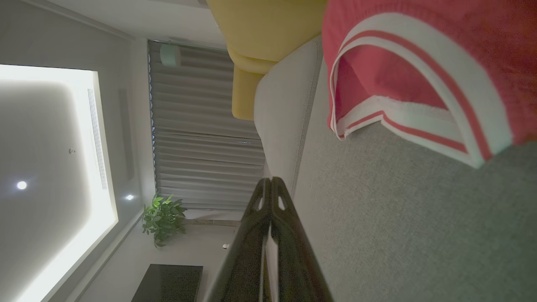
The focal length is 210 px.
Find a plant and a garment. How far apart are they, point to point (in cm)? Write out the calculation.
Plant: pixel (162, 213), depth ~ 330.4 cm
Garment: pixel (431, 60), depth ~ 9.9 cm
Difference in the image plane ~ 194.3 cm
Depth difference = 330.4 - 9.9 = 320.5 cm
Distance = sqrt(difference in the image plane**2 + depth difference**2) = sqrt(194.3**2 + 320.5**2) = 374.8 cm
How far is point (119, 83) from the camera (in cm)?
284.3
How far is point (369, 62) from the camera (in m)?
0.134
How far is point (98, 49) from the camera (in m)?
2.336
